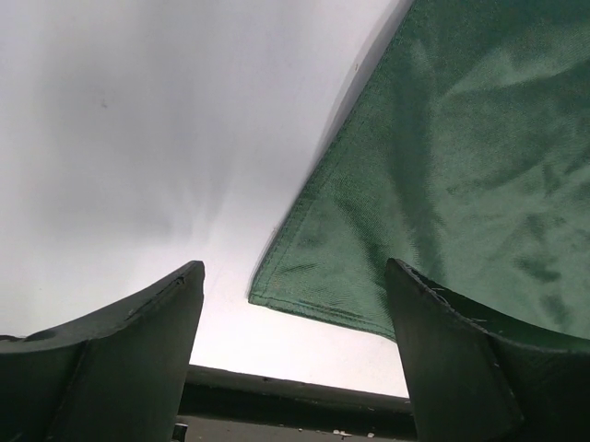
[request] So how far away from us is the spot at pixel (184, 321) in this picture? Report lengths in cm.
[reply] 12.3 cm
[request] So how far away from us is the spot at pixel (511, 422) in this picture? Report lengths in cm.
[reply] 6.5 cm
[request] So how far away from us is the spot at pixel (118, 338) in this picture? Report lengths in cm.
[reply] 7.9 cm
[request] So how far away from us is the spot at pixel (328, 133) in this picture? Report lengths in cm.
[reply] 15.2 cm
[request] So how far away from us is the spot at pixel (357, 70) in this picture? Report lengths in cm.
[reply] 14.1 cm
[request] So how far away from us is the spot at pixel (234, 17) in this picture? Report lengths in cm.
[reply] 12.6 cm
